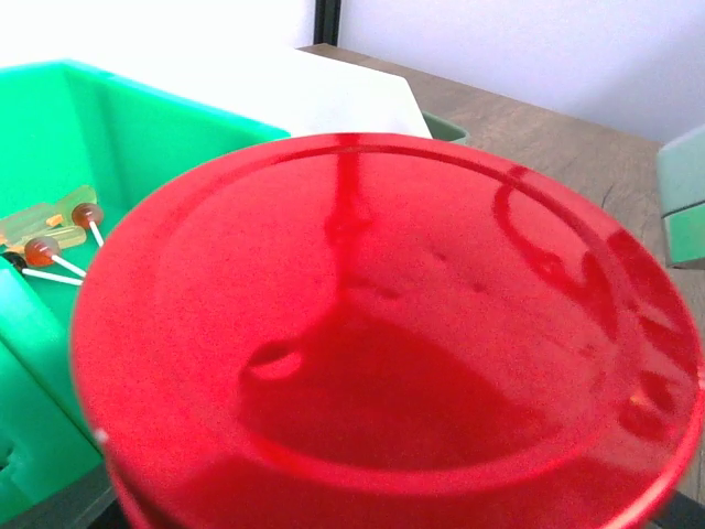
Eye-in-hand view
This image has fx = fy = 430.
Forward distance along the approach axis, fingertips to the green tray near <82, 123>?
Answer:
16.7 centimetres
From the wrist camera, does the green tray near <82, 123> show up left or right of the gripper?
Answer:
left
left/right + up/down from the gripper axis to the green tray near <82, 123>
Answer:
left 14.7 centimetres and up 4.6 centimetres
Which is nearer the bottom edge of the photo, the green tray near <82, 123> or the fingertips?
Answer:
the fingertips
